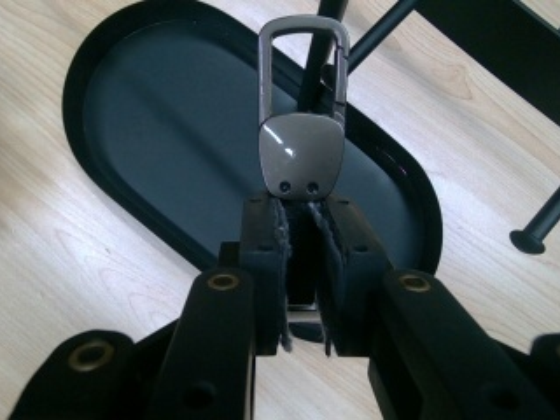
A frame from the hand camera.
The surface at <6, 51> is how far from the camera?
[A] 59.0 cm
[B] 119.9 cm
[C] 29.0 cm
C
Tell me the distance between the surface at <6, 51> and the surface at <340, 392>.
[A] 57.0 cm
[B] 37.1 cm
B
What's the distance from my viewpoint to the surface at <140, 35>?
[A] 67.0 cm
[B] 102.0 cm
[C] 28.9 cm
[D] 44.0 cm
C
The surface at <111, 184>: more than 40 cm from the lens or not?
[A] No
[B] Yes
A
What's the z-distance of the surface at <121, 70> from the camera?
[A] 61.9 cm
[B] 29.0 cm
B
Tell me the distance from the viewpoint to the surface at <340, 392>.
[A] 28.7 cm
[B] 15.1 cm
A
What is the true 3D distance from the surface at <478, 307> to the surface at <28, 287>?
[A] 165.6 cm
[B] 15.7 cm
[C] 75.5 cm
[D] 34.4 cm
D
